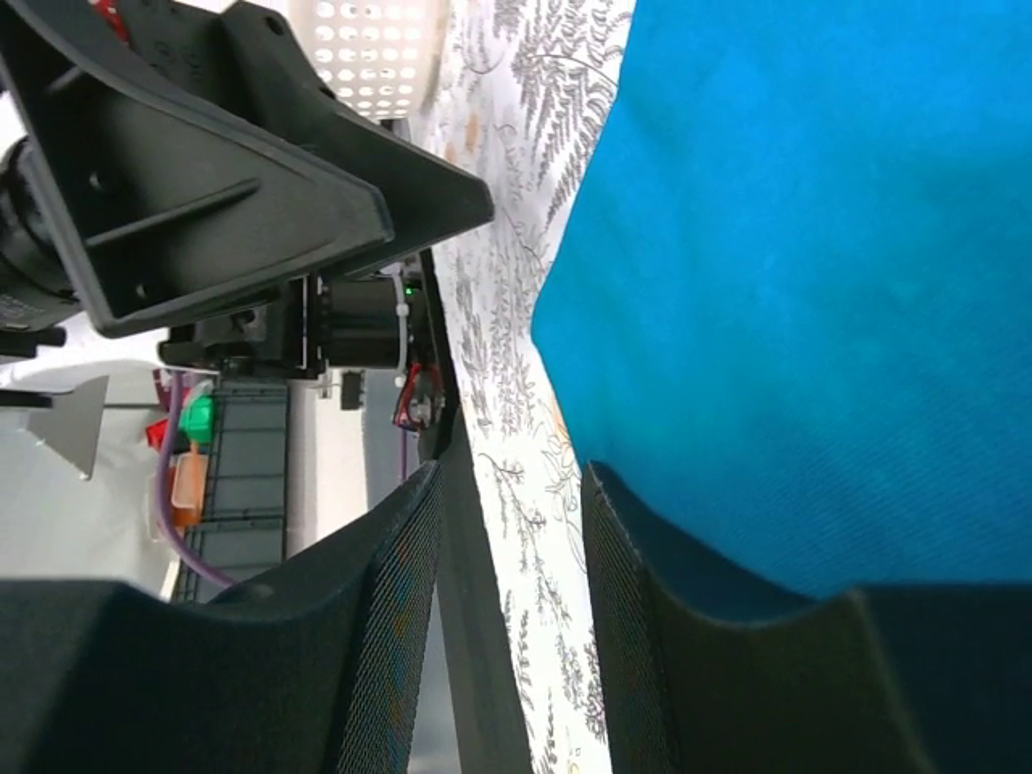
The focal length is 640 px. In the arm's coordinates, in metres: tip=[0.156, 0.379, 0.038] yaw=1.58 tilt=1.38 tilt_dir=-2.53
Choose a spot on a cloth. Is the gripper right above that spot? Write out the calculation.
Cloth: pixel (729, 258)
Going straight down, the gripper lands at: (601, 473)
Error right in the picture ≈ 0.056 m
Error up in the picture ≈ 0.038 m
Picture right, in the arm's axes = (cos(yaw), sin(yaw)) = (cos(1.58), sin(1.58)) = (-0.009, 1.000)
Picture up, in the arm's axes = (-sin(yaw), cos(yaw)) = (-1.000, -0.009)
Move = error right · picture right + error up · picture up = 0.056 · (-0.009, 1.000) + 0.038 · (-1.000, -0.009) = (-0.039, 0.056) m
Target = tip + move = (0.156, 0.379) + (-0.039, 0.056) = (0.117, 0.435) m
Length of the move = √((-0.039)² + 0.056²) = 0.068 m
Lined up (within 0.02 m)? 0.068 ≥ 0.02, so no
